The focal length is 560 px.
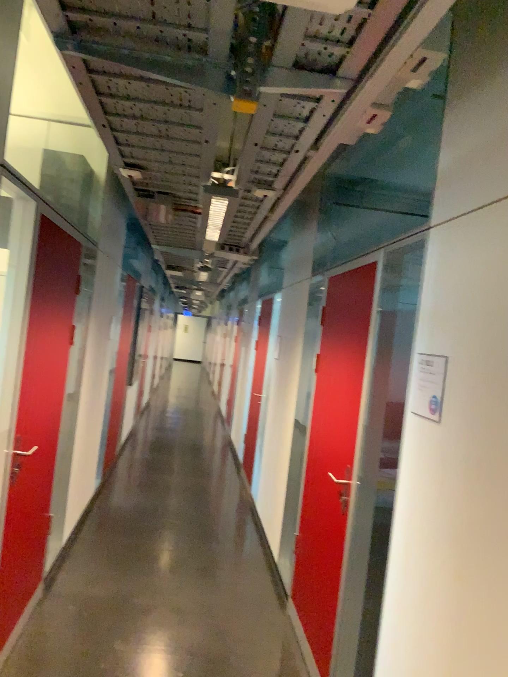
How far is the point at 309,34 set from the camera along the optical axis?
1188 mm

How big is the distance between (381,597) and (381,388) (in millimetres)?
859

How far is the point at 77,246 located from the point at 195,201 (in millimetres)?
661

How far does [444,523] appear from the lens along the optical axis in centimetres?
162

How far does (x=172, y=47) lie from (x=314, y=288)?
2798 mm

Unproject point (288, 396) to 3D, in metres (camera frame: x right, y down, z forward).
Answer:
(0.26, 0.48, 4.16)

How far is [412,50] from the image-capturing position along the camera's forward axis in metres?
1.19

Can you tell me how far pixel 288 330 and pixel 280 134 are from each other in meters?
2.69

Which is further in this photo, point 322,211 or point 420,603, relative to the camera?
point 322,211

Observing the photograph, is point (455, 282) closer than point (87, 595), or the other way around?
point (455, 282)

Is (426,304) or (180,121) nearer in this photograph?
(180,121)

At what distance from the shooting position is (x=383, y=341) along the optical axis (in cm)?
252

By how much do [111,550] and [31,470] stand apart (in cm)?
144

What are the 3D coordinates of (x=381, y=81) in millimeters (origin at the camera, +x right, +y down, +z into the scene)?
(302, -588, 1328)

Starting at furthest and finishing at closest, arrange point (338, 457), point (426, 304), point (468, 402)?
point (338, 457), point (426, 304), point (468, 402)

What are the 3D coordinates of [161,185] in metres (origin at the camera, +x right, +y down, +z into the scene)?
(-0.43, -0.68, 2.62)

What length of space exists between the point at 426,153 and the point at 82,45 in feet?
10.4

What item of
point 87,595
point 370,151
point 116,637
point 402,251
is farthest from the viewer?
point 370,151

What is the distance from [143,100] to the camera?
166 cm

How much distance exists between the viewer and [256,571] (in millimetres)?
3951

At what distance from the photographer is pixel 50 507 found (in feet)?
11.1

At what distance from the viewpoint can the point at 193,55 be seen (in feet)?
4.25

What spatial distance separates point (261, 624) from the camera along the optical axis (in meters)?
3.26
